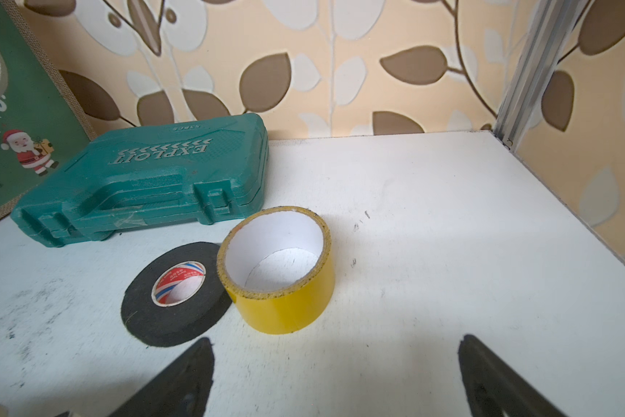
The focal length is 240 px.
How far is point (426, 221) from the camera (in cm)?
28.5
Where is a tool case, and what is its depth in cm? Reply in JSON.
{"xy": [176, 173], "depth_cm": 28.8}
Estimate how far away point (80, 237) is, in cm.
28.2
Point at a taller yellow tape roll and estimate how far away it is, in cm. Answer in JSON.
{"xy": [278, 312], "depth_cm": 17.7}
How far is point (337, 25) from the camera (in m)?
0.372
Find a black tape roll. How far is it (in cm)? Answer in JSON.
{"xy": [164, 327], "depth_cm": 19.2}
